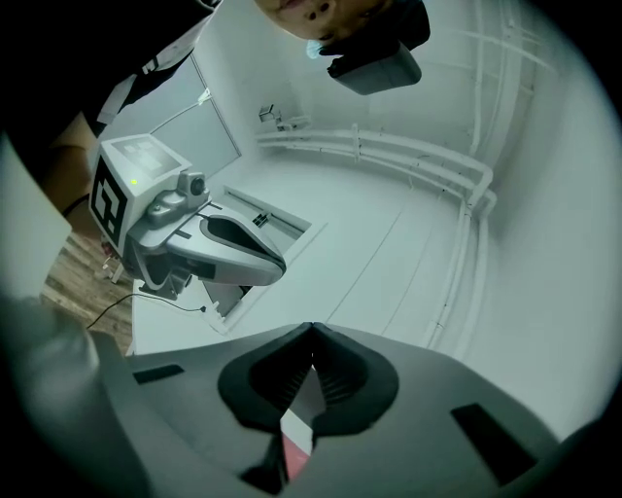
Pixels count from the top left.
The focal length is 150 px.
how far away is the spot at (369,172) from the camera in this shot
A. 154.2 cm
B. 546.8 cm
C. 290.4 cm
A. 154.2 cm
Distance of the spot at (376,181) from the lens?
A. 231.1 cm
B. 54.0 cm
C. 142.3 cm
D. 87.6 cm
C. 142.3 cm
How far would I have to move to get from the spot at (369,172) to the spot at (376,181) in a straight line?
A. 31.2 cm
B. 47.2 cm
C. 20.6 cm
C. 20.6 cm
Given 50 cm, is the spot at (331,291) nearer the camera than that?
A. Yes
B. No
B. No
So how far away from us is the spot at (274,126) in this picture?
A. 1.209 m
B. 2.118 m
B. 2.118 m
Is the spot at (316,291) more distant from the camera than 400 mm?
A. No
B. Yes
B. Yes
